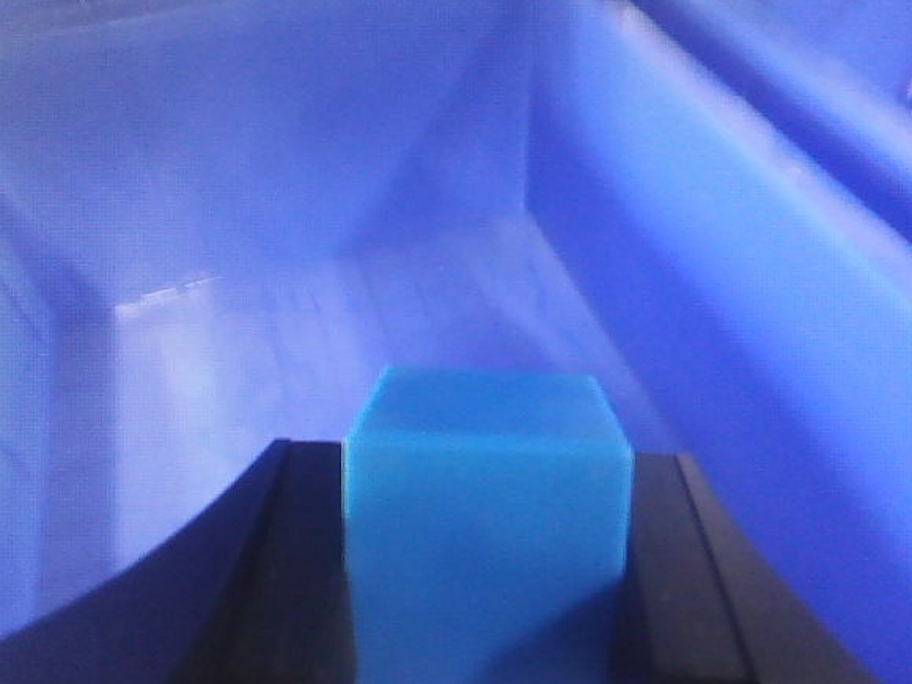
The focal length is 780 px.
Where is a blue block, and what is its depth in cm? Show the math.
Pixel: (489, 480)
Edges: (346, 532), (624, 539)
Size in pixels = √((624 − 346)² + (539 − 532)²) = 278 px
Actual size ≈ 3.2 cm
Distance from the camera = focal length × actual size ÷ size in pixels = 780 × 3.2 ÷ 278 = 9.0 cm
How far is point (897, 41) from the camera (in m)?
0.545
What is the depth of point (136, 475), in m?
0.392
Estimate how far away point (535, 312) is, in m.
0.456
